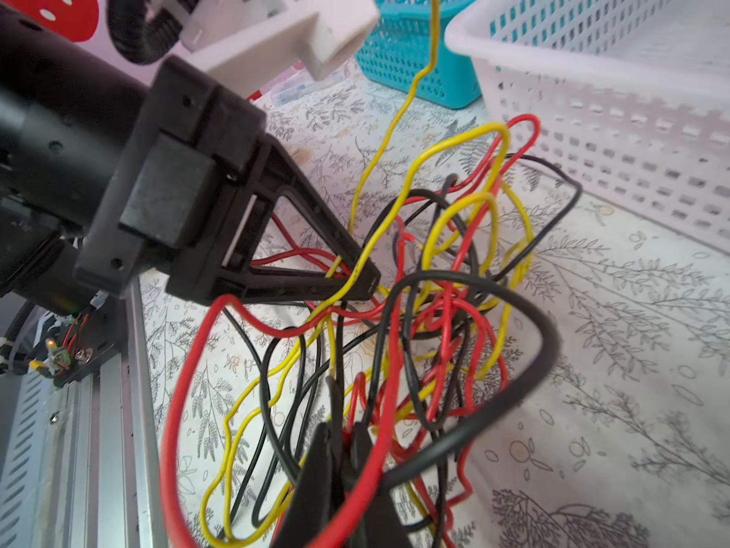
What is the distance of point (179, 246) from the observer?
3.39 inches

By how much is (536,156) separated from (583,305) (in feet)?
0.367

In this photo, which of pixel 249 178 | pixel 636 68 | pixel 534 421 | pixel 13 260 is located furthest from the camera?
pixel 13 260

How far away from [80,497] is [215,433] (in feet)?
0.357

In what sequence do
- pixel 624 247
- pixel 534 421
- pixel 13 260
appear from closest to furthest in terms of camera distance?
pixel 534 421 < pixel 624 247 < pixel 13 260

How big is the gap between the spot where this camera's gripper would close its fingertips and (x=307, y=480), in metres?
0.026

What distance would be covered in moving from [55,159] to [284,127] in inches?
15.50

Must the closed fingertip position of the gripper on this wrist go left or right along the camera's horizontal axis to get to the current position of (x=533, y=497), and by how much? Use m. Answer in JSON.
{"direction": "right", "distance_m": 0.087}

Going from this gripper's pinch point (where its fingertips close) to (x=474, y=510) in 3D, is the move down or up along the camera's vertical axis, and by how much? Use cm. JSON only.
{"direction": "down", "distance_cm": 6.0}

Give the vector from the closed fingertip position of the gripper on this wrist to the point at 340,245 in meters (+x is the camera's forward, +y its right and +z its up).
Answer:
(0.047, -0.004, 0.061)

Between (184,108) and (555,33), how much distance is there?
1.033 ft

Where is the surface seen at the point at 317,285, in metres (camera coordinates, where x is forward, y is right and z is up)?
(0.142, -0.023, -0.005)

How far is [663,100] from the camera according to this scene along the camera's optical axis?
13.4 cm

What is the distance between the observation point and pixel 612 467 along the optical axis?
154 mm

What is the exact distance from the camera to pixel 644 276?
0.646ft

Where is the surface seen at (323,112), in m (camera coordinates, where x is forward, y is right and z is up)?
(0.434, -0.061, 0.218)

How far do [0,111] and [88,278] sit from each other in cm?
5.7

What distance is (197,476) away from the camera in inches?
7.83

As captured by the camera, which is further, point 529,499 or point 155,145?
point 529,499

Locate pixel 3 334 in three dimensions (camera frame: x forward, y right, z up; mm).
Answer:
(347, -449, -70)

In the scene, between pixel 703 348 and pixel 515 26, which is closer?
pixel 703 348

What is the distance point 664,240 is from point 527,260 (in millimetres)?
79

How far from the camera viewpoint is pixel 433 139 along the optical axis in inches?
12.90

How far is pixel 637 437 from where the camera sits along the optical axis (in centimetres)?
15.8

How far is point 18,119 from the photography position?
3.31 inches

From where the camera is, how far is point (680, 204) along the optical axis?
183 mm

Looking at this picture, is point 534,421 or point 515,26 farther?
point 515,26
